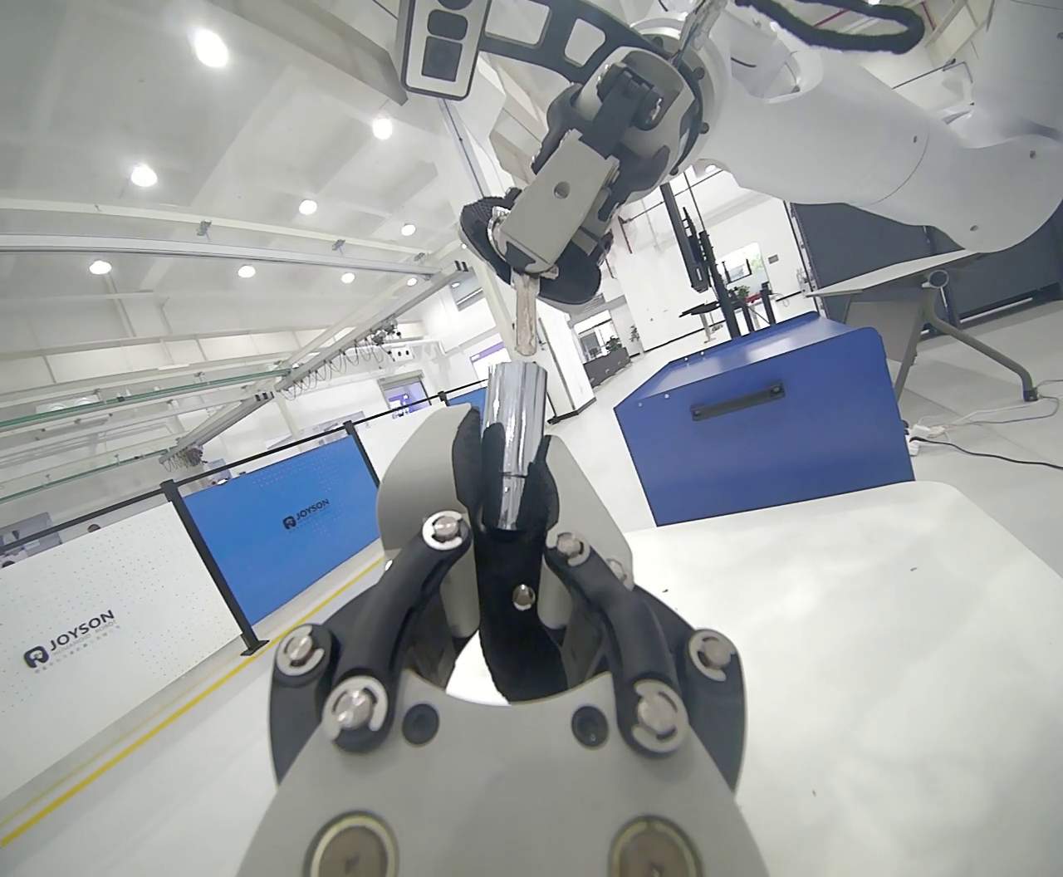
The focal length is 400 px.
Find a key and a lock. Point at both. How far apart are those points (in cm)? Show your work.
Key: at (526, 320), depth ≈ 14.6 cm
Lock: at (516, 397), depth ≈ 12.5 cm
Gap across the image ≈ 3.1 cm
Depth gap = 14.6 - 12.5 = 2.1 cm
Total distance = √(gap across the image² + depth gap²) = √(3.1² + 2.1²) = 3.7 cm
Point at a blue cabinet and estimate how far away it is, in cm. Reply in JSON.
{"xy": [764, 432], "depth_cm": 63.6}
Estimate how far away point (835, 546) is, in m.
0.458
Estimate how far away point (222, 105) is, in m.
3.057
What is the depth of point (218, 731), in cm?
177.7
